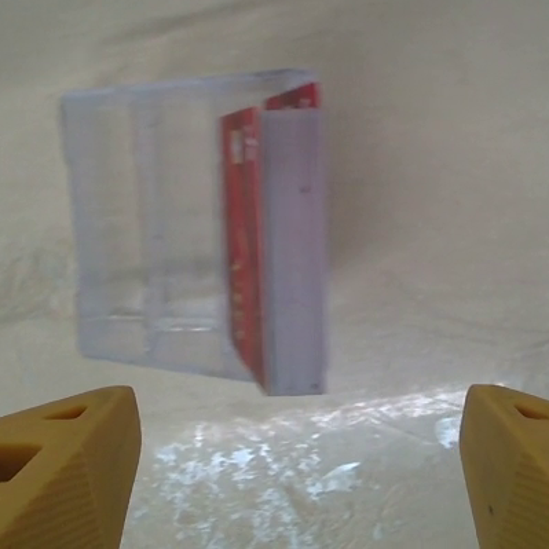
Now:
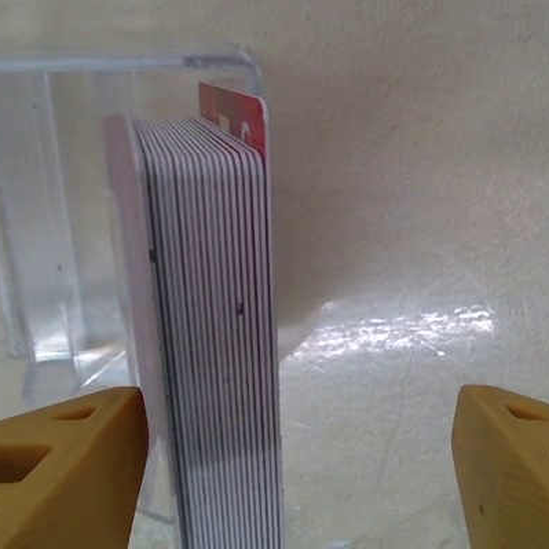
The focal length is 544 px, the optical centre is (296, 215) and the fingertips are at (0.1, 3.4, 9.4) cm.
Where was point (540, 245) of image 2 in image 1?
[481, 214]
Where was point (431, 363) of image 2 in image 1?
[415, 305]
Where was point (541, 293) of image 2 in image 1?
[484, 248]
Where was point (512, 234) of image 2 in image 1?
[462, 207]
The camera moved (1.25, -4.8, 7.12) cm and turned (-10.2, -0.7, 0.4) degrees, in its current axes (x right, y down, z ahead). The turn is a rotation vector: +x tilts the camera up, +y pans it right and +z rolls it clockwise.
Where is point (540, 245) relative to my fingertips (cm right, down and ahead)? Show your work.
Same point in image 1: (481, 214)
Lens distortion: small
With the camera's turn undone = (481, 214) rotated by (10.2, 0.7, -0.4) degrees = (491, 115)
Shift in y = 115 - 245 = -130 px
Pixels from centre = 115 - 215 = -100 px
Depth = (focal length · move down - pixels from centre · move ahead) / shift = (544 · (-4.8) - (-100) · 7.12) / (-130) = (-2611.2 - (-712)) / (-130) = -1899.2 / (-130) = 14.6 cm
Right of the camera = (x - centre x) · depth / focal length = (540 - 296) · 14.6 / 544 = 6.5 cm
Down from the camera = (y - centre y) · depth / focal length = (245 - 215) · 14.6 / 544 = 0.8 cm
Offset = (right, down, depth) - fingertips = (6.5, 0.8, 14.6) - (0.1, 3.4, 9.4) = (6.4, -2.6, 5.2) cm
Between the fingers? no
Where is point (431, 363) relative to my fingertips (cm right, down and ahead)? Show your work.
Same point in image 1: (415, 305)
Lens distortion: small
With the camera's turn undone = (415, 305) rotated by (10.2, 0.7, -0.4) degrees = (421, 207)
Shift in y = 207 - 363 = -156 px
Pixels from centre = 207 - 215 = -8 px
Depth = (focal length · move down - pixels from centre · move ahead) / shift = (544 · (-4.8) - (-8) · 7.12) / (-156) = (-2611.2 - (-56.96)) / (-156) = -2554.24 / (-156) = 16.4 cm
Right of the camera = (x - centre x) · depth / focal length = (431 - 296) · 16.4 / 544 = 4.1 cm
Down from the camera = (y - centre y) · depth / focal length = (363 - 215) · 16.4 / 544 = 4.5 cm
Offset = (right, down, depth) - fingertips = (4.1, 4.5, 16.4) - (0.1, 3.4, 9.4) = (4.0, 1.1, 7.0) cm
Between the fingers? no
